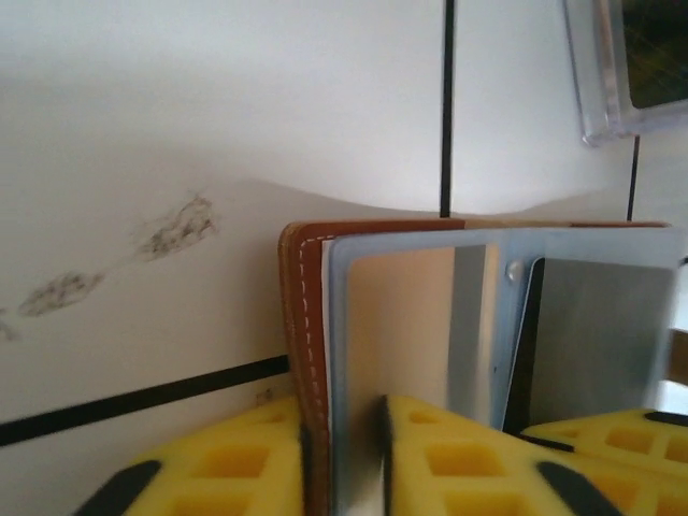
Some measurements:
**Which is closer: the point at column 291, row 74, the point at column 501, row 242? Use a full sentence.**
Out of the point at column 291, row 74 and the point at column 501, row 242, closest to the camera is the point at column 291, row 74.

**What's the range from the camera to the card holder near column 302, row 323? Use a full sentence.**
The card holder near column 302, row 323 sits 73 mm from the camera.

**Checking: how far is the point at column 185, row 405 from my camera right now? Use a full sentence.**
From the lens, the point at column 185, row 405 is about 80 mm away.

**Estimate how far from the lens the point at column 184, row 382 is. Use a full sentence.**
By my estimate, the point at column 184, row 382 is 79 mm from the camera.

**Tell me the distance from the camera to the point at column 277, row 243. Use a full sentence.**
By my estimate, the point at column 277, row 243 is 85 mm from the camera.

**Where along the depth axis is the point at column 118, row 57, counting from the camera? Use a full sentence.**
From the viewpoint of this photo, the point at column 118, row 57 is 66 mm away.

**Depth to the point at column 100, row 205, please. Use a full sentence.**
The point at column 100, row 205 sits 68 mm from the camera.

**How far are the card holder near column 302, row 323 and the point at column 185, row 405 from each other? Use a full sentence.**
The point at column 185, row 405 lies at a distance from the card holder near column 302, row 323 of about 29 mm.

